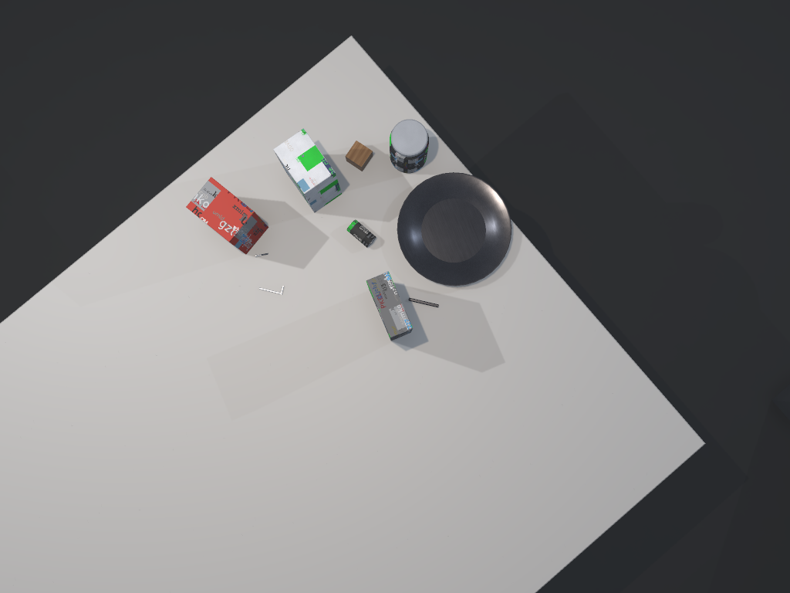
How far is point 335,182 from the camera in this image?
1.428m

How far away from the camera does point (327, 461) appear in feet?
4.905

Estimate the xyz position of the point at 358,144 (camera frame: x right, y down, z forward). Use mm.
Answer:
(-67, -278, 1507)

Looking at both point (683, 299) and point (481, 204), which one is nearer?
point (481, 204)

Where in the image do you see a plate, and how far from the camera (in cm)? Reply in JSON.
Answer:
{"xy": [454, 228], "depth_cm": 152.6}

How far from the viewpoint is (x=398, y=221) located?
4.948 feet

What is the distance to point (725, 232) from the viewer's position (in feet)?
7.548

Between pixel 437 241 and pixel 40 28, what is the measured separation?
4.980 ft

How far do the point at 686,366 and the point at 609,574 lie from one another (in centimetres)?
60.3

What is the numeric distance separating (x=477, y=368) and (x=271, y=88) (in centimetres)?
120.6

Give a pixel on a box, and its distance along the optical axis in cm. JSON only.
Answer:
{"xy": [308, 170], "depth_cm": 136.4}

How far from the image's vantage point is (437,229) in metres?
1.526

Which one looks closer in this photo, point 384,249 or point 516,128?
point 384,249

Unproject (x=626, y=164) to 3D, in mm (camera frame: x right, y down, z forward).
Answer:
(649, -372, 2317)

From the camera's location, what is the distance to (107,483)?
1.492 m

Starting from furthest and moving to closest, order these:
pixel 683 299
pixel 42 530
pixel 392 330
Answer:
pixel 683 299 > pixel 42 530 > pixel 392 330

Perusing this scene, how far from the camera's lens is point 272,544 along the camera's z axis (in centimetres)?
148.3

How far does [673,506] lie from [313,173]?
4.822 ft

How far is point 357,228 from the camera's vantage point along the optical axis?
150.4 centimetres
